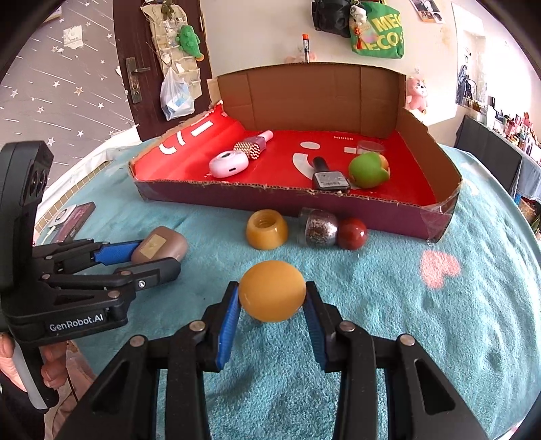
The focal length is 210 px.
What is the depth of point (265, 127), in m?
0.388
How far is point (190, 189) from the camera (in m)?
0.197
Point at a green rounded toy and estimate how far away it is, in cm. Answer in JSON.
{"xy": [367, 171], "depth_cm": 19.7}
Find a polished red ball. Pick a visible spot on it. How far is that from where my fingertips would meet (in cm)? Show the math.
Where the fingertips would meet: at (272, 292), depth: about 12.9 cm
Polished red ball: at (352, 234), depth: about 14.8 cm
Forward = object depth - fingertip depth = 14.8 - 12.9 = 1.9 cm
Right of the fingertips: about 6.0 cm
Down from the fingertips: about -3.7 cm
Total distance = sqrt(forward^2 + right^2 + down^2) = sqrt(1.9^2 + 6.0^2 + (-3.7)^2) = 7.3 cm
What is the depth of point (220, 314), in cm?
8.6
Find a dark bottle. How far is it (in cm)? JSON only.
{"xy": [326, 174], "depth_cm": 20.2}
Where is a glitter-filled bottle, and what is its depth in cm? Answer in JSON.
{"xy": [318, 226], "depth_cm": 15.3}
